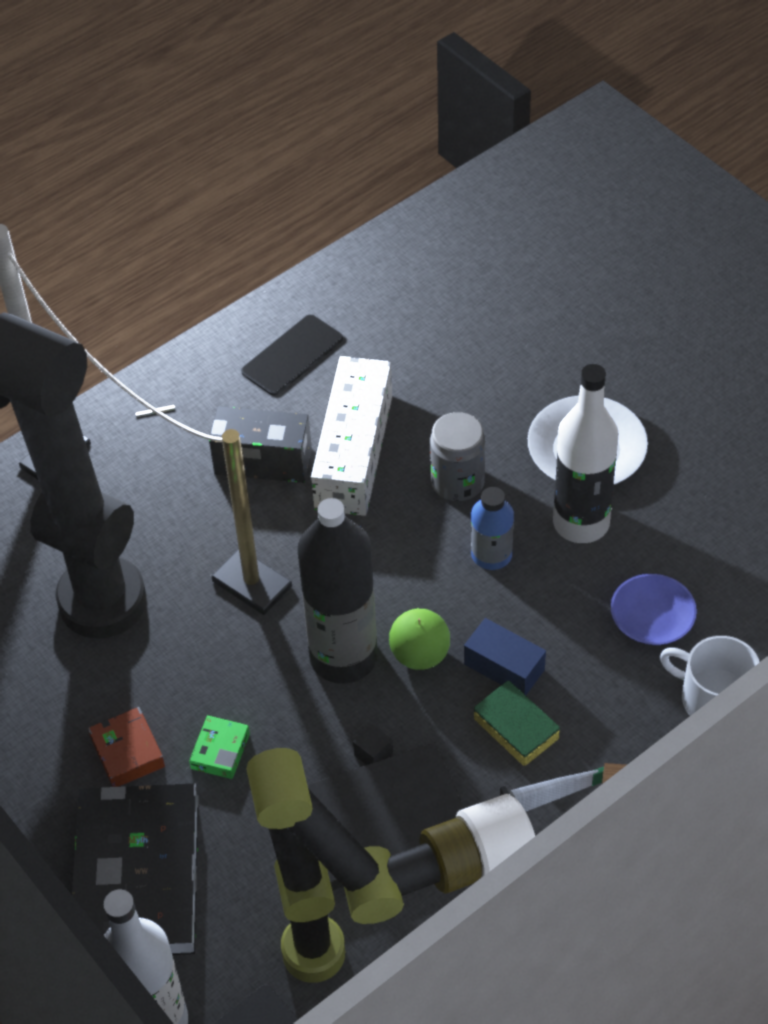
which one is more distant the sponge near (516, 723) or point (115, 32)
point (115, 32)
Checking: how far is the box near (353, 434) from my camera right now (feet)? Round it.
9 feet
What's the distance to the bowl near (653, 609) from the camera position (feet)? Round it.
8 feet
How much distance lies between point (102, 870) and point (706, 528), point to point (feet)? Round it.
3 feet
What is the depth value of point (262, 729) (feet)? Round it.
8 feet
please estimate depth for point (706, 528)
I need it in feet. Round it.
9 feet
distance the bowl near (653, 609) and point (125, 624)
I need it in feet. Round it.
2 feet
